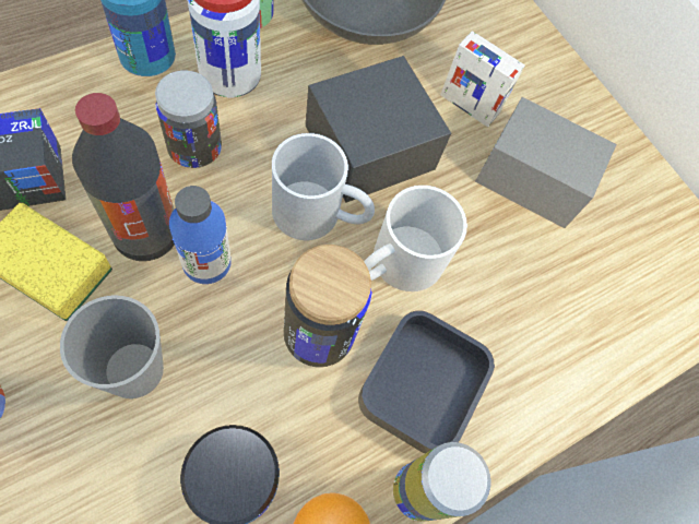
Prompt: How far is the bottle located at (200, 236) from where the picture was taken? Tell me briefly.
Response: Approximately 0.569m.

Prompt: Give me the direct distance from point (619, 271) to the cup located at (114, 346). Tell me briefly.
Response: Best guess: 0.541m.

Prompt: What's the depth of point (369, 262) in this frame? Tell me briefly.
Response: 0.610m.

Prompt: Checking: how far is the mug located at (419, 231) from my camera right now? Tell me briefly.
Response: 0.706m or so.

Prompt: Say which is nearer to the lens: point (643, 107) or point (98, 294). Tell me briefly.
Response: Point (98, 294), by the look of it.

Prompt: please estimate depth for the cup located at (114, 346)
Answer in a sentence.
Response: It's about 0.608m away.

Prompt: Which is farther out, point (234, 436) or point (619, 271)? Answer in a sentence.
Response: The farther one is point (619, 271).

